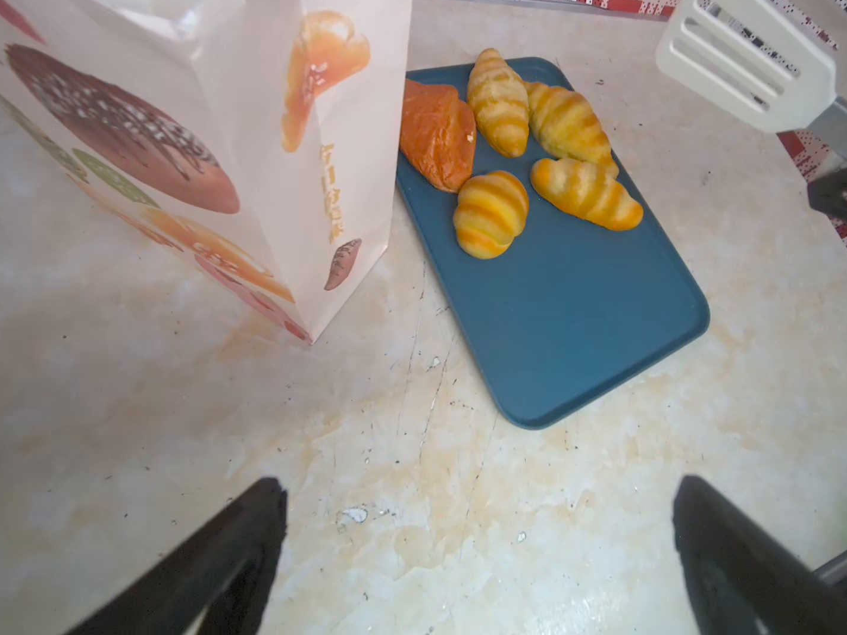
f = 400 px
What lateral offset separates the blue tray seen at (578, 341) from the gripper's fingertips, in centimetres? Use signs: + is right.
Answer: 9.9
From the tips of the fingers, how far forward along the approach axis is the blue tray seen at (578, 341), in centimetres?
Answer: 25.5
